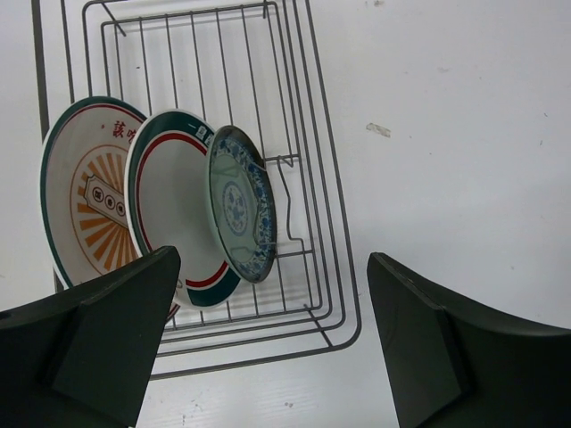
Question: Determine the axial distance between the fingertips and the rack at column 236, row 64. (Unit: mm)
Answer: ~336 mm

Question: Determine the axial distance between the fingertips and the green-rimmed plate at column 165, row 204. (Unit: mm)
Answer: ~110 mm

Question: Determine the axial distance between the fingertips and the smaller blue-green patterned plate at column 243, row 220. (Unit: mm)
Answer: ~134 mm

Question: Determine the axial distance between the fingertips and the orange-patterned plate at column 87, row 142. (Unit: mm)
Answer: ~135 mm

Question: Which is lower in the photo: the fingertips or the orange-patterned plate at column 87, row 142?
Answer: the fingertips

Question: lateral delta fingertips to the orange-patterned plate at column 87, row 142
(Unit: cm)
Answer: 15.0 cm left

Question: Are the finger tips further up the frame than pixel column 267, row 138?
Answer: no

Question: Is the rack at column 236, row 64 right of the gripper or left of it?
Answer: left

